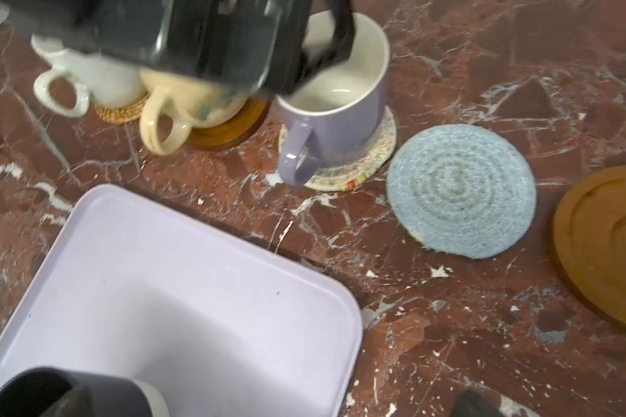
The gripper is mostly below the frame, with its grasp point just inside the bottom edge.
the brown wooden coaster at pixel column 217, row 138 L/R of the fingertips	Left
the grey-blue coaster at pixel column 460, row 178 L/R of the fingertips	Right
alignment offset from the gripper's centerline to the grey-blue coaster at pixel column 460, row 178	Right by 15 cm; down by 3 cm
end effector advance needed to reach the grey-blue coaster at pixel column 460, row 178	21 cm
